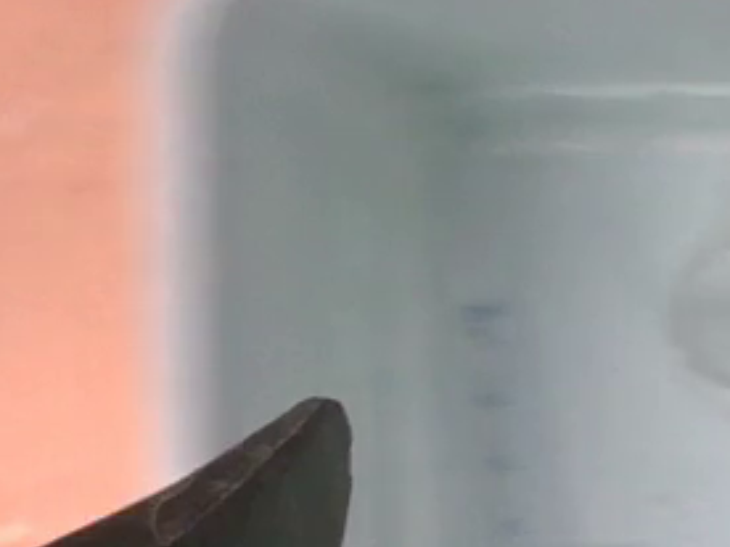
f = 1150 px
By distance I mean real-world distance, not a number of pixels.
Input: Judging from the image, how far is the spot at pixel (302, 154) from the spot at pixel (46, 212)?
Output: 5.6 in
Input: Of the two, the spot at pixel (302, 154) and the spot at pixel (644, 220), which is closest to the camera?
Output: the spot at pixel (302, 154)
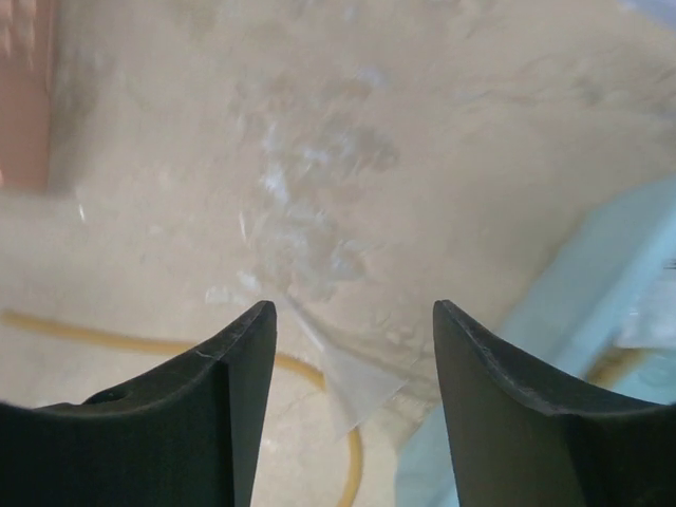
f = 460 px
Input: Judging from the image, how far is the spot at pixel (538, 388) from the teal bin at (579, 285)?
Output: 8.1 in
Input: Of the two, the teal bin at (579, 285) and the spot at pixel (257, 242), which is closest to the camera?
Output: the teal bin at (579, 285)
